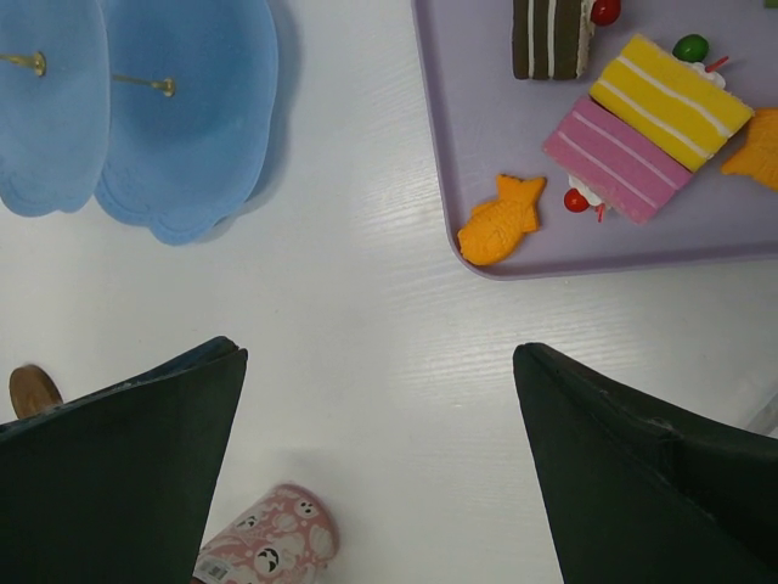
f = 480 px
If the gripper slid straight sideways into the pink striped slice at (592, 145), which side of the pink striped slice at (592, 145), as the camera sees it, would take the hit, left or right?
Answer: Left.
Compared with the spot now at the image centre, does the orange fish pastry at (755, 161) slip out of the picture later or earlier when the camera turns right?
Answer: Later.
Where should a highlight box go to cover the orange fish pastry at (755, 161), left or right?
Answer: Right.
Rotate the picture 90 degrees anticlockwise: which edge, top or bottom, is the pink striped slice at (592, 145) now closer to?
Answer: Top.
